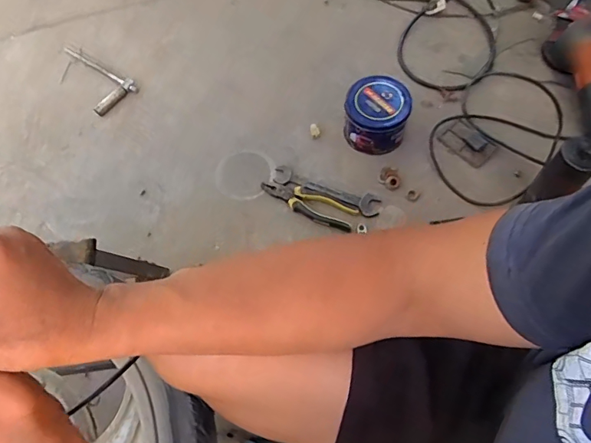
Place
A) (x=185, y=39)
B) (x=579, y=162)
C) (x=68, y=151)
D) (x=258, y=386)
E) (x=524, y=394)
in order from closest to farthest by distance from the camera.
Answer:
(x=524, y=394) < (x=258, y=386) < (x=579, y=162) < (x=68, y=151) < (x=185, y=39)

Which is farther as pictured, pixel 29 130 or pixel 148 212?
pixel 29 130

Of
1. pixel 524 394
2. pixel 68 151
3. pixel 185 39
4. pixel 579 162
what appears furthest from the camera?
pixel 185 39

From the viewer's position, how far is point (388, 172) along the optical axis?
0.89 meters

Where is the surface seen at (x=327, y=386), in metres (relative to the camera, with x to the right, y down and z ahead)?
(0.028, 0.145, 0.408)

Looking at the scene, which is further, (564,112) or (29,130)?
(29,130)

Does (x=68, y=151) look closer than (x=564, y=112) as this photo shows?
No

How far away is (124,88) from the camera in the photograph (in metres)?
0.99

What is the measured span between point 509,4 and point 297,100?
0.48m

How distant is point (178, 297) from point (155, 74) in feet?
2.70

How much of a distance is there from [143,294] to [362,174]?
2.073 ft

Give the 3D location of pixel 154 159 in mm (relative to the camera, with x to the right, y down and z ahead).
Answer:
(-292, -128, 948)

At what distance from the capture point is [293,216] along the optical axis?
0.86 meters

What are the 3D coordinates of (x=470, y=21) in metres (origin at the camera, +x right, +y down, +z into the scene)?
(0.366, -0.420, 0.977)

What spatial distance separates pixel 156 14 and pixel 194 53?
0.565 feet

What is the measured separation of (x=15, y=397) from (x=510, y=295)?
13.39 inches

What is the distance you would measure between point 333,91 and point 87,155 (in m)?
0.53

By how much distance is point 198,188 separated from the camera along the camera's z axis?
91.6cm

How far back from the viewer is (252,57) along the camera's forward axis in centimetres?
104.7

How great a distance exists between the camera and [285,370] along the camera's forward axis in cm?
39.7

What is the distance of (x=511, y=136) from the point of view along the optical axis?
2.862ft

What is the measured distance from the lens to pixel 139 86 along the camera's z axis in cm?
101.0

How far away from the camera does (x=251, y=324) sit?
33.8 cm
